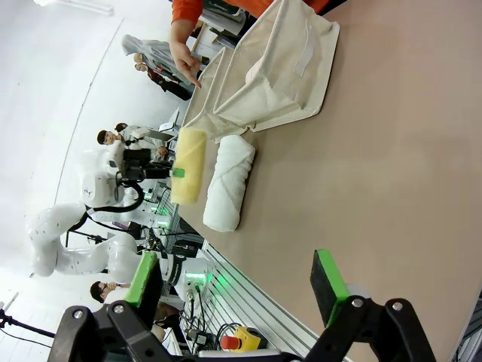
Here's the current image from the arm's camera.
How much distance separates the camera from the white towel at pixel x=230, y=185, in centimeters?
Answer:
59cm
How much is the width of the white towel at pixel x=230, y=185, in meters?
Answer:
0.08m
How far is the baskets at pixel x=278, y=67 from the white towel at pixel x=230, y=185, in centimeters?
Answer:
28cm
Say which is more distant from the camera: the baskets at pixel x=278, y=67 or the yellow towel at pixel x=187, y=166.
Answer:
the yellow towel
